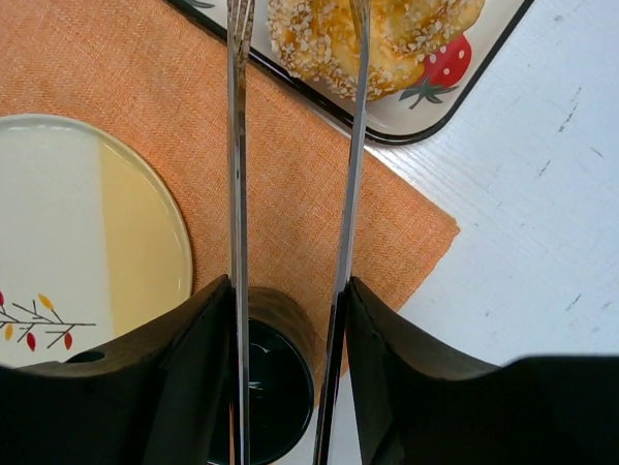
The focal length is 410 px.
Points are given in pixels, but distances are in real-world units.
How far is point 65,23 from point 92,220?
0.133 metres

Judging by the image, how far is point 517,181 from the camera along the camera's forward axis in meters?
0.293

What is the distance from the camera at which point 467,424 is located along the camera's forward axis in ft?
0.150

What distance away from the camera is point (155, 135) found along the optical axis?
28.1 cm

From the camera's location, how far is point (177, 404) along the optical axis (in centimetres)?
8.3

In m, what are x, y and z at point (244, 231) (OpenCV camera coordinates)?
(-0.046, 0.000, 0.286)

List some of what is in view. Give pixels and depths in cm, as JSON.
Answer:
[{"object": "bread", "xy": [389, 38], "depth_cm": 20.3}, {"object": "cup", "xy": [270, 382], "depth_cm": 22.0}]

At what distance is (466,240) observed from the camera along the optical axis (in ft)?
0.978

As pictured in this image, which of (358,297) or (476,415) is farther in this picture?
(358,297)

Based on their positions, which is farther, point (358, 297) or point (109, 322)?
point (109, 322)

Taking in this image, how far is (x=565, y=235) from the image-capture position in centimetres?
29.9

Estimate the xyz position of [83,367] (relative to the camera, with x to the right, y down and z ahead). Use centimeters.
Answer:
(-3.8, 2.2, 6.6)

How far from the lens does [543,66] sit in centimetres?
28.3

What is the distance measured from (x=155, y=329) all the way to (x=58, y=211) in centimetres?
24.1

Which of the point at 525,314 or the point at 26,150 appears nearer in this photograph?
the point at 26,150

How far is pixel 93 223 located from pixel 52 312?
75 mm

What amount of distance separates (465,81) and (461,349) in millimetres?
195

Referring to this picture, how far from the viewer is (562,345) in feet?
1.012
